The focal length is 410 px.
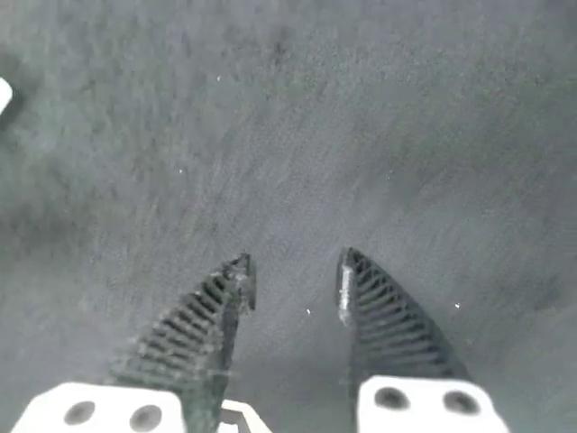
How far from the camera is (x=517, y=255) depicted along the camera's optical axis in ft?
0.656

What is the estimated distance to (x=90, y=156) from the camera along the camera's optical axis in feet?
0.599

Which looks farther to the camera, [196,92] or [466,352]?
[466,352]

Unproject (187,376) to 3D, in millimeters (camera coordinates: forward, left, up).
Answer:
(85, 23, -33)

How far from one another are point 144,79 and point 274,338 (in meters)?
0.138

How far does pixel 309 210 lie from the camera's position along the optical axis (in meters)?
0.192

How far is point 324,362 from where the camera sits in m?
0.215

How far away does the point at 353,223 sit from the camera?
0.636 feet

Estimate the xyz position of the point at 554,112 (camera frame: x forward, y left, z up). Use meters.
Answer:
(0.181, -0.114, 0.046)

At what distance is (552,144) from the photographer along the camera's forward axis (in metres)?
0.185

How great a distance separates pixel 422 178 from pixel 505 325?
0.092 metres

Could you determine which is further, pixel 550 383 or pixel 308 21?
pixel 550 383

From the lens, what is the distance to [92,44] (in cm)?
16.9

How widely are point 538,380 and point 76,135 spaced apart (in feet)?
0.866

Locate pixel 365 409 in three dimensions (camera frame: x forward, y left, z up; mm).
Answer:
(73, -12, -34)

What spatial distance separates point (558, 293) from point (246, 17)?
19.9cm

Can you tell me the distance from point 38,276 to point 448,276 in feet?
0.660

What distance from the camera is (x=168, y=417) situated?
7.2 centimetres

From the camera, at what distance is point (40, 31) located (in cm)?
16.7

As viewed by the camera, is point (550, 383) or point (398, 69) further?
point (550, 383)

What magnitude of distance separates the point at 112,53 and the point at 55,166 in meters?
0.057
